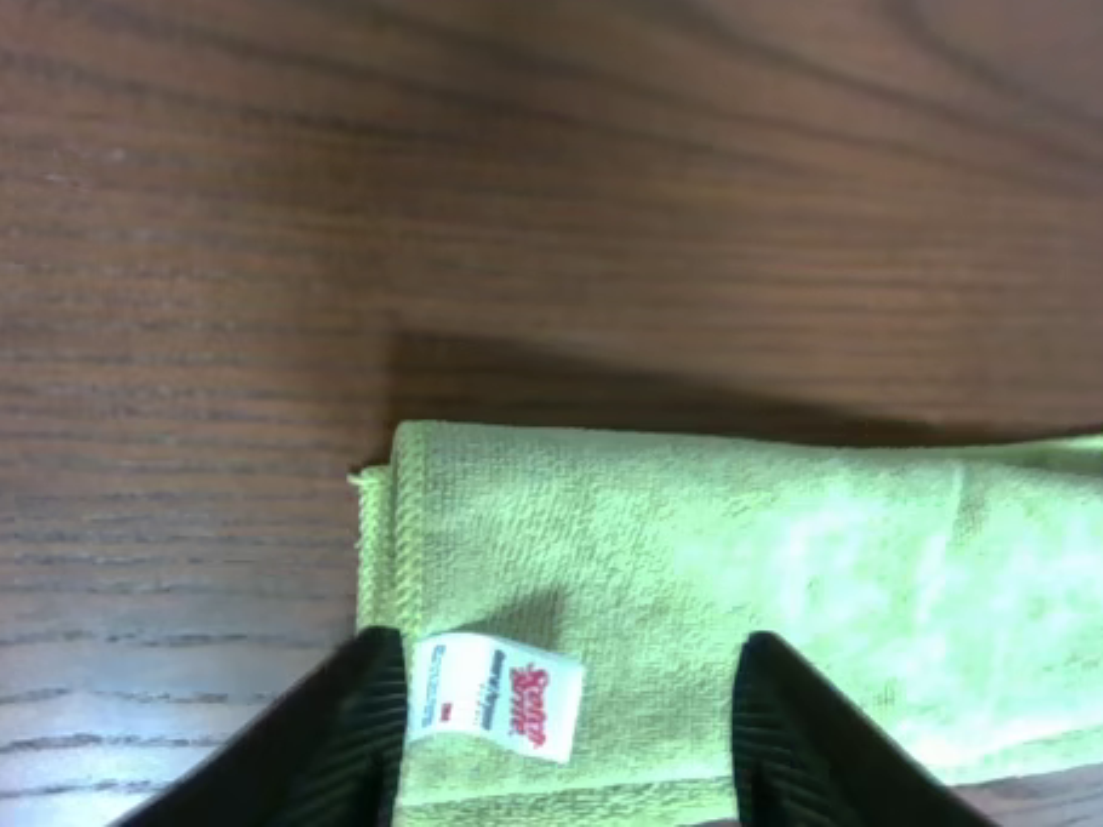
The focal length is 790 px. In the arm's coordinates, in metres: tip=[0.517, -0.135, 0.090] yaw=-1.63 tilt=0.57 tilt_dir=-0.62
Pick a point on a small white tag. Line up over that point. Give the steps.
Small white tag: at (495, 689)
Spot straight below the gripper: (452, 566)
Offset right in the picture ≈ 0.010 m
Offset up in the picture ≈ -0.025 m
Picture right, in the arm's axes = (cos(yaw), sin(yaw)) = (cos(-1.63), sin(-1.63)) = (-0.059, -0.998)
Picture up, in the arm's axes = (-sin(yaw), cos(yaw)) = (0.998, -0.059)
Move = offset right × picture right + offset up × picture up = 0.010 × (-0.059, -0.998) + (-0.025) × (0.998, -0.059) = (-0.026, -0.009) m
Goal = tip + move = (0.517, -0.135) + (-0.026, -0.009) = (0.491, -0.144) m
Length of the move = √((-0.026)² + (-0.009)²) = 0.028 m
Lined up before moving (within 0.02 m)? 0.028 ≥ 0.02, so no
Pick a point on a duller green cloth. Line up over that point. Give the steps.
Duller green cloth: at (1050, 597)
Spot straight below the gripper: (452, 566)
Offset right in the picture ≈ 0.166 m
Offset up in the picture ≈ -0.019 m
Picture right, in the arm's axes = (cos(yaw), sin(yaw)) = (cos(-1.63), sin(-1.63)) = (-0.059, -0.998)
Picture up, in the arm's axes = (-sin(yaw), cos(yaw)) = (0.998, -0.059)
Move = offset right × picture right + offset up × picture up = 0.166 × (-0.059, -0.998) + (-0.019) × (0.998, -0.059) = (-0.029, -0.165) m
Goal = tip + move = (0.517, -0.135) + (-0.029, -0.165) = (0.488, -0.300) m
Length of the move = √((-0.029)² + (-0.165)²) = 0.168 m
Lined up before moving (within 0.02 m)? 0.168 ≥ 0.02, so no
